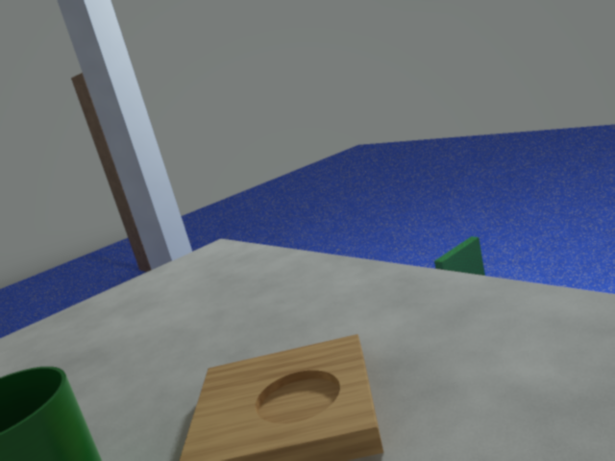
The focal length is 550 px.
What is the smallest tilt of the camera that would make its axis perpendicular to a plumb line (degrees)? 16
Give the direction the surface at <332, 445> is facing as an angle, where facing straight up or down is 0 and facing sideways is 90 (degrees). 90
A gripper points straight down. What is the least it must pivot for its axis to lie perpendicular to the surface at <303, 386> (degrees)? 0
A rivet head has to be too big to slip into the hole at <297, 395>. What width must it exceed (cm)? 4
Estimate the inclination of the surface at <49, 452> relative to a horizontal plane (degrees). 90
